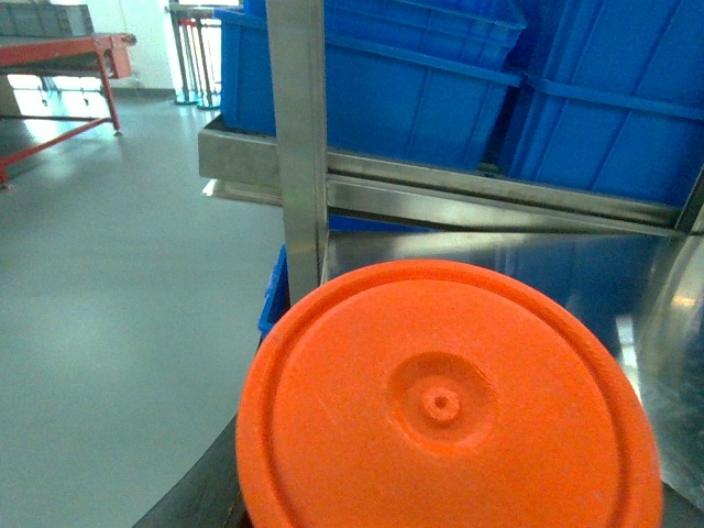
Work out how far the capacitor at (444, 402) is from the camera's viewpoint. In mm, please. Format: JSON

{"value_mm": 67}

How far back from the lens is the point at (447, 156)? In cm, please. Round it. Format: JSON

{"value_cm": 75}

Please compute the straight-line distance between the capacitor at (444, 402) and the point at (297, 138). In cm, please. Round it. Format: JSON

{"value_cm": 56}

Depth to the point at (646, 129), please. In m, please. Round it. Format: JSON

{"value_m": 0.67}

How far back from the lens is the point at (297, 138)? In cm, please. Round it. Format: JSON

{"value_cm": 58}

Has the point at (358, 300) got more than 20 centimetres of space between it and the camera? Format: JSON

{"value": false}

